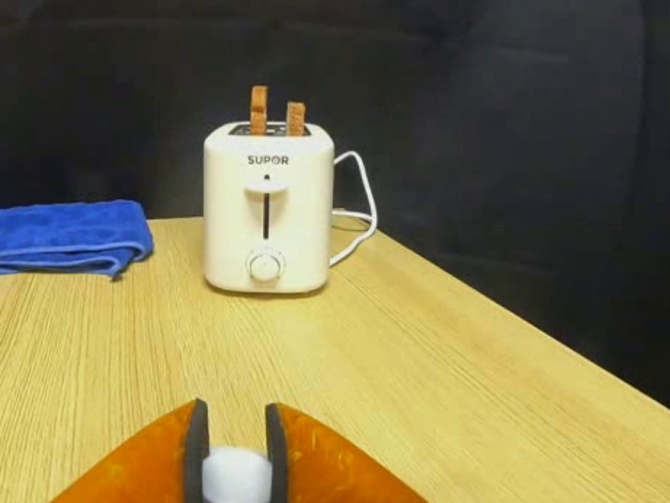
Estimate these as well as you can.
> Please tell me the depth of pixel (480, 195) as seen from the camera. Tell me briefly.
79.8 cm or so.
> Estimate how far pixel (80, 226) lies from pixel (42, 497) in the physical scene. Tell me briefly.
About 44.3 cm apart.
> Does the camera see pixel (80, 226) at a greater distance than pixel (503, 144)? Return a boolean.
false
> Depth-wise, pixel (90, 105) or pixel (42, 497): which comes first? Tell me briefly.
Pretty sure it's pixel (42, 497).
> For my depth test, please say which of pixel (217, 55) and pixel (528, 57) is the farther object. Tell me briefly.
My answer is pixel (528, 57).
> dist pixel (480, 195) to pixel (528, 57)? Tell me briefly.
About 28.7 cm, straight-line.
